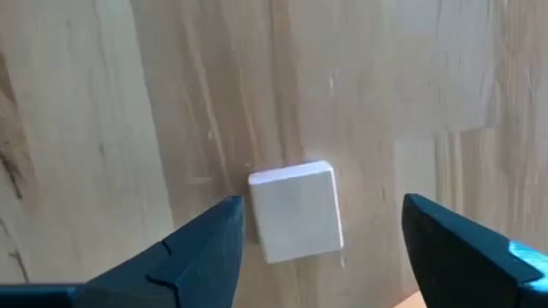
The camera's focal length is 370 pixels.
Question: Depth estimate for the point at (503, 289), please. Answer in cm.
Answer: The point at (503, 289) sits about 6.2 centimetres away.

Question: If I'm looking through this camera, how far away is the point at (516, 229), in cm?
Answer: 15.6 centimetres.

Question: Find the depth of the point at (312, 24). Answer in cm.
Answer: Maybe 13.3 centimetres.

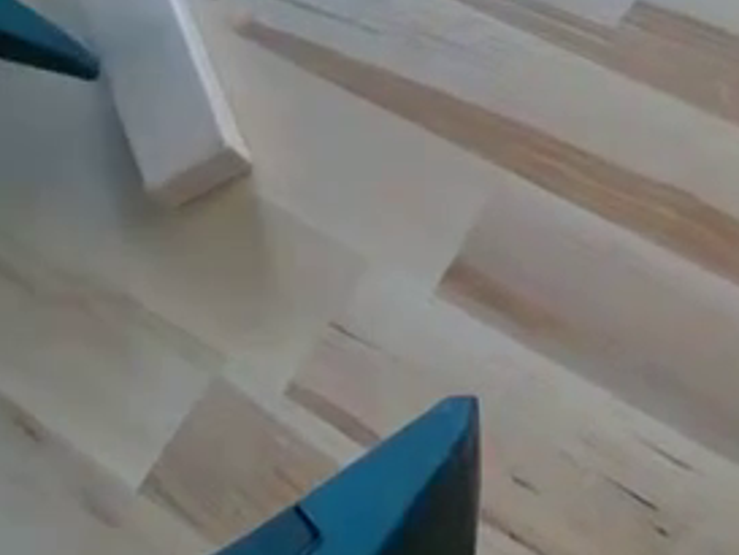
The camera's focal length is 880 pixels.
Question: Depth estimate for the point at (77, 439), please. Answer in cm.
Answer: The point at (77, 439) sits about 28.5 centimetres away.

Question: If I'm looking through this camera, how far away is the point at (548, 318), in cm?
Answer: 24.7 centimetres.

Question: Find the depth of the point at (599, 207). Answer in cm.
Answer: Maybe 25.3 centimetres.

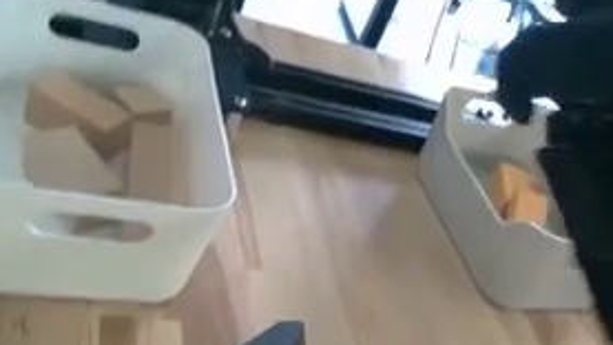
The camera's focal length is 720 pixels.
Question: Depth estimate for the point at (18, 193), please. Answer in cm.
Answer: The point at (18, 193) sits about 35.0 centimetres away.

Question: If I'm looking through this camera, how far away is the point at (231, 93), in cm?
Answer: 58.3 centimetres.

Question: Find the depth of the point at (21, 29). Answer in cm.
Answer: Maybe 49.6 centimetres.

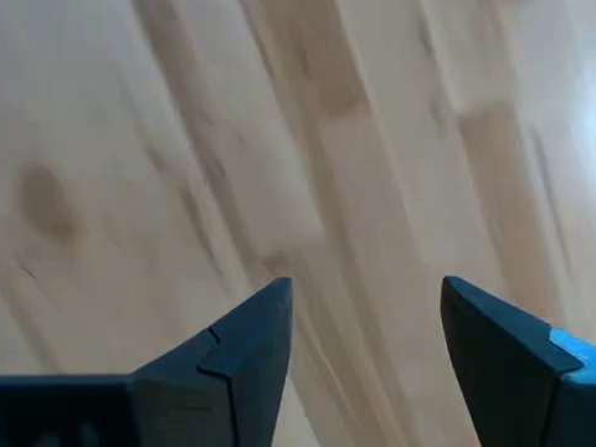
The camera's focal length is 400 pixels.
Question: Depth estimate for the point at (91, 162), please. Answer in cm.
Answer: The point at (91, 162) sits about 18.1 centimetres away.

Question: If I'm looking through this camera, how far away is the point at (369, 159), in cm?
Answer: 20.4 centimetres.

Question: Find the depth of the point at (539, 335). Answer in cm.
Answer: Maybe 6.8 centimetres.

